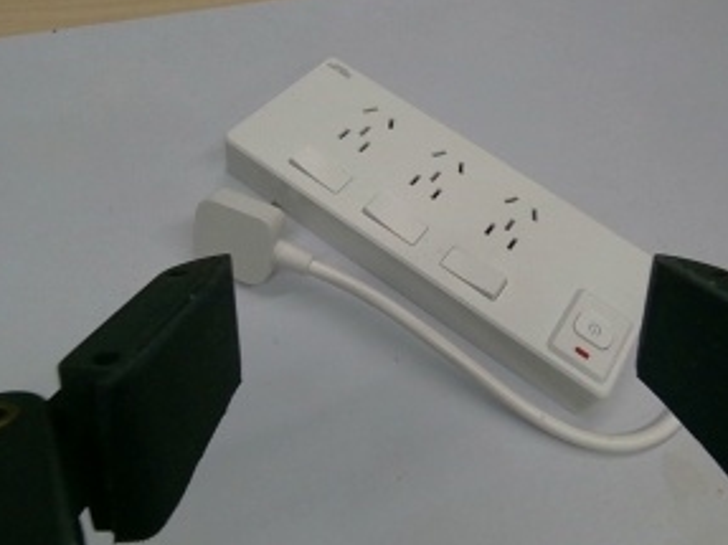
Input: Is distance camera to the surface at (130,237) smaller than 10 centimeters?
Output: No
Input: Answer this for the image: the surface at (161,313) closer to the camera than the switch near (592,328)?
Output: Yes
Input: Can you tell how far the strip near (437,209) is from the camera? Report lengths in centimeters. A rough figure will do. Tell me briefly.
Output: That's 26 centimeters.
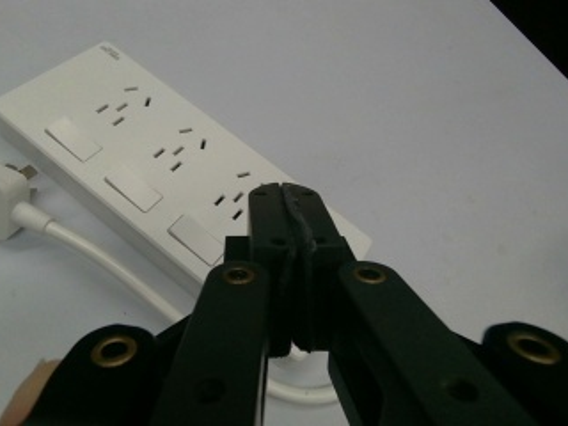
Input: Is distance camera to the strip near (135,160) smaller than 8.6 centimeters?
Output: No
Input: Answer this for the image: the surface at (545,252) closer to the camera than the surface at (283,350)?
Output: No
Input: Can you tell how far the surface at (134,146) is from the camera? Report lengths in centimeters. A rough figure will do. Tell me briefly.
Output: That's 21 centimeters.
